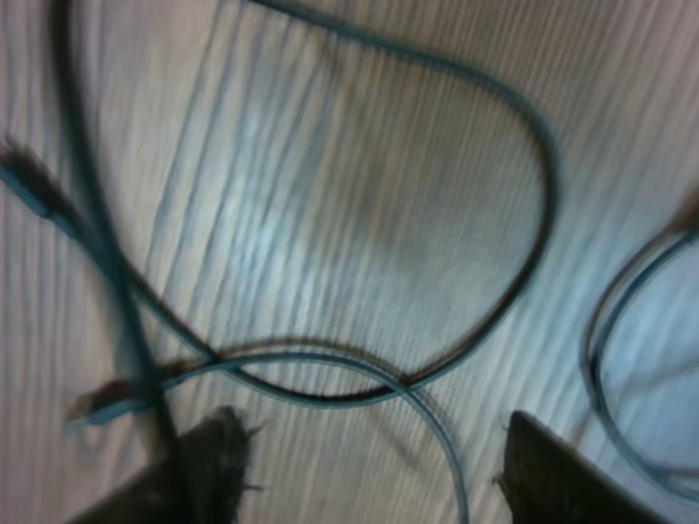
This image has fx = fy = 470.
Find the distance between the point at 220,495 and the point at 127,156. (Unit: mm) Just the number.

134

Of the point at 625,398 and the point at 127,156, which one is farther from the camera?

point at 625,398

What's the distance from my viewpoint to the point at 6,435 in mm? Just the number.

207

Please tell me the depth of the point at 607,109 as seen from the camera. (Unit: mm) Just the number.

165

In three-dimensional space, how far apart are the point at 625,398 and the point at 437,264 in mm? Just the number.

108

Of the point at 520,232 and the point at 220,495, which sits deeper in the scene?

point at 520,232

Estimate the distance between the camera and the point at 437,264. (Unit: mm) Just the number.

183

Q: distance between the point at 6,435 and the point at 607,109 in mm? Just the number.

273

